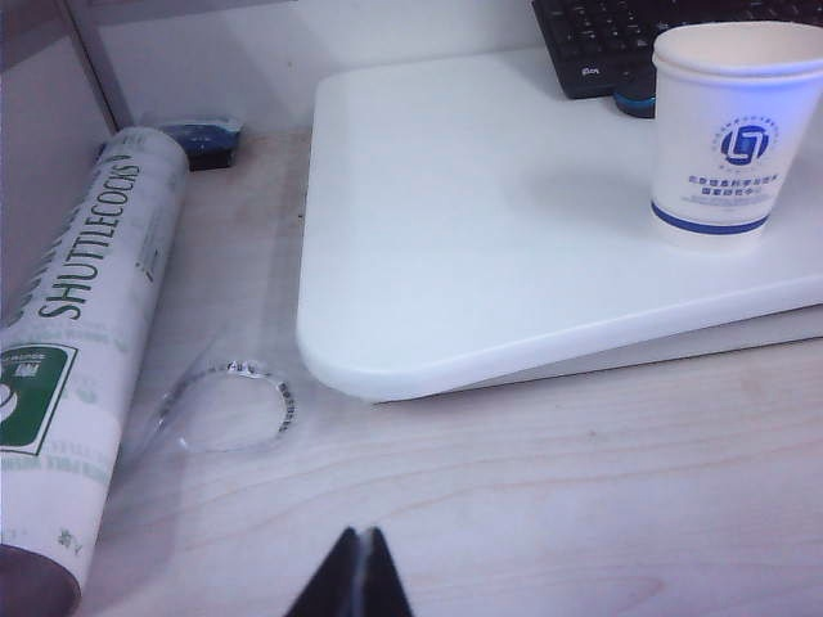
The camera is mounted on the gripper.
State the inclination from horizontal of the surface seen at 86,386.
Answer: approx. 54 deg
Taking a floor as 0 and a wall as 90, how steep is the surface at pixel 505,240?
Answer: approx. 0 deg
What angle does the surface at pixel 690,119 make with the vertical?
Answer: approx. 9 deg
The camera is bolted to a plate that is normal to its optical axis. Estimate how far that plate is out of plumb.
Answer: approx. 37 deg
